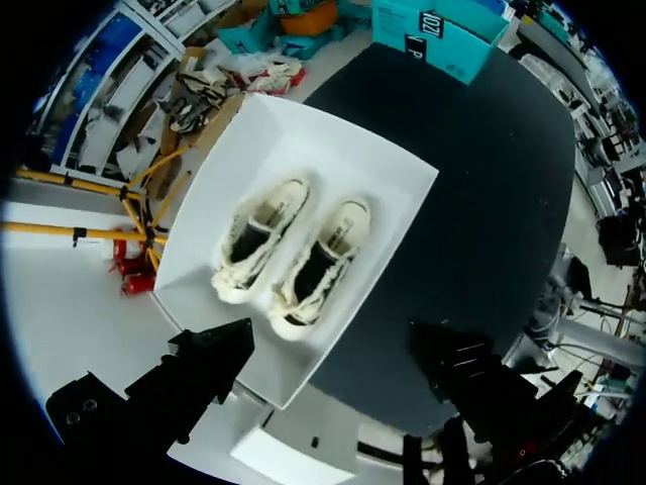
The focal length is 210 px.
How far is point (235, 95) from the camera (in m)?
1.224
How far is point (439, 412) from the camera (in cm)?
32.5
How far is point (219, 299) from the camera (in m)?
0.385
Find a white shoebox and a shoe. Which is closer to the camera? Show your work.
White shoebox: pixel (277, 136), depth ≈ 37.2 cm
Shoe: pixel (317, 270), depth ≈ 29.8 cm
Depths: 29.8 < 37.2
Closer to the camera: shoe
